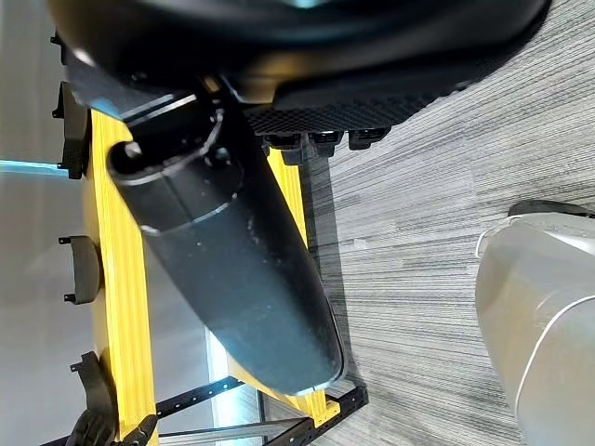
Range to the surface at [519, 203]? Reply in plain English. -> It's roughly 534 mm from the lens.
depth check: the surface at [504, 144] beyond the surface at [549, 359]? Answer yes or no. -> yes
Where along the depth axis is the surface at [341, 228], counting from the camera? Reply in plain English. -> About 873 mm.
